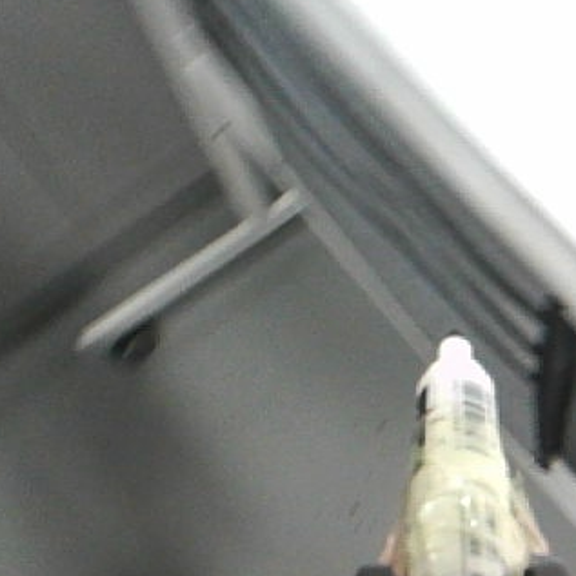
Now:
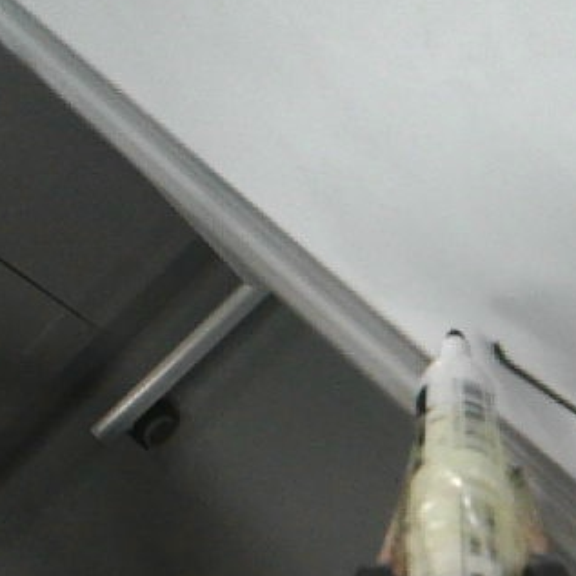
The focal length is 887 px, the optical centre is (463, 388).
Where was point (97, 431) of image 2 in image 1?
[81, 340]
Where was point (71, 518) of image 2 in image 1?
[42, 420]
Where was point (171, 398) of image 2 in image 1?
[152, 322]
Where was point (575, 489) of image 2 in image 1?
out of view
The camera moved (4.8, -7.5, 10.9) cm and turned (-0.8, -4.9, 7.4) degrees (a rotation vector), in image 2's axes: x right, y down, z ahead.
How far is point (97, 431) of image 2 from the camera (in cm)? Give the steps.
In image 1: (81, 340)
Lens distortion: small
Corrected for the turn = (81, 340) rotated by (0.8, 4.9, -7.4) degrees = (164, 373)
Shift in x = 164 - 97 = 67 px
Pixels from centre = 164 - 463 = -299 px
Depth = (focal length * move right - pixels from centre * move ahead) / shift = (887 * 4.8 - (-299) * 10.9) / 67 = (4257.6 - (-3259.1)) / 67 = 7516.7 / 67 = 112.2 cm
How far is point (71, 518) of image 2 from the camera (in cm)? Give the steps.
In image 1: (42, 420)
Lens distortion: small
Corrected for the turn = (42, 420) rotated by (0.8, 4.9, -7.4) degrees = (138, 454)
Shift in x = 138 - 71 = 67 px
Pixels from centre = 138 - 463 = -325 px
Depth = (focal length * move right - pixels from centre * move ahead) / shift = (887 * 4.8 - (-325) * 10.9) / 67 = (4257.6 - (-3542.5)) / 67 = 7800.1 / 67 = 116.4 cm
